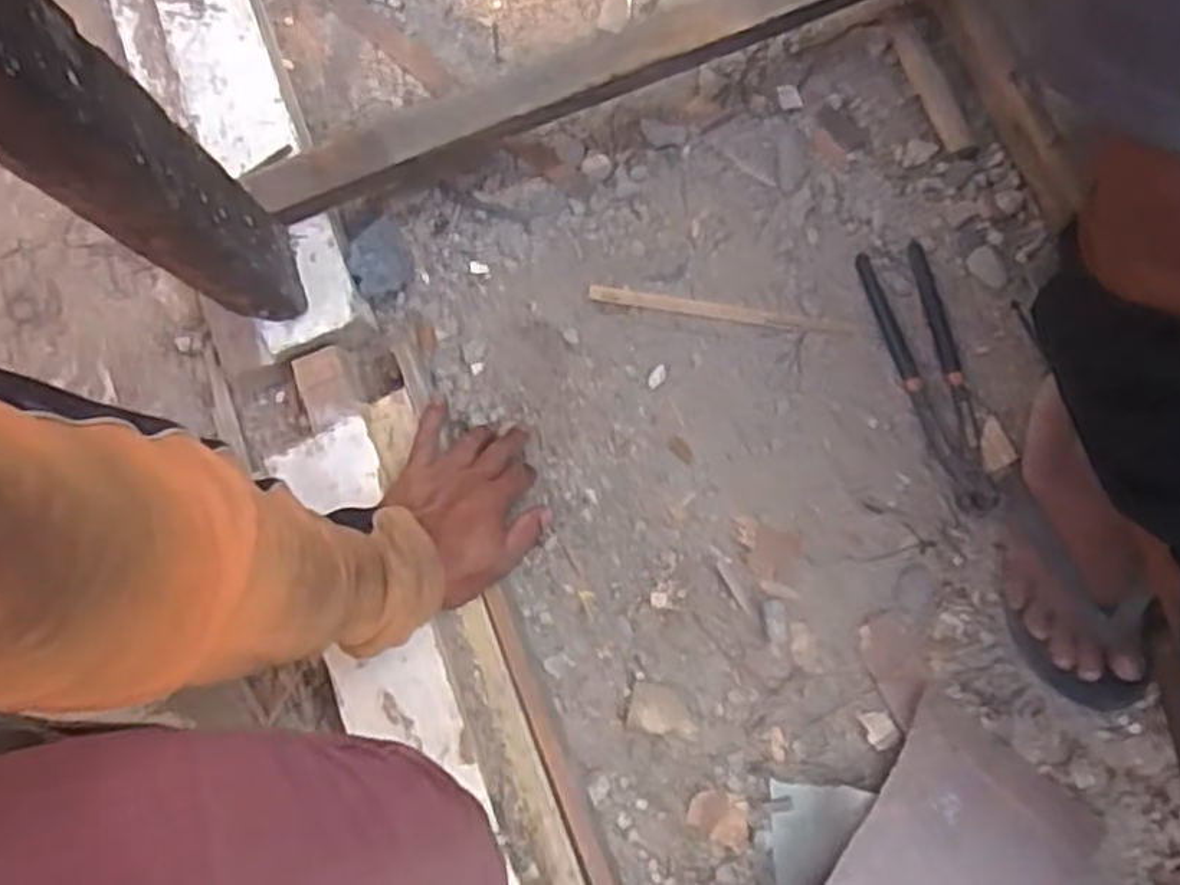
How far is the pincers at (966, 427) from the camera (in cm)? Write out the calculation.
Opposite edges: (867, 255), (964, 509)
True size: about 21.7 cm
Apparent size = sqrt((964 - 867)^2 + (509 - 255)^2) = 272 px
Focal length: about 910 px
Distance = focal length * true size / apparent size = 910 * 21.7 / 272 = 72.6 cm
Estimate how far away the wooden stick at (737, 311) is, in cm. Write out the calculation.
Opposite edges: (587, 291), (856, 333)
True size: about 22.6 cm
Apparent size = sqrt((856 - 587)^2 + (333 - 291)^2) = 272 px
Distance = focal length * true size / apparent size = 910 * 22.6 / 272 = 75.6 cm
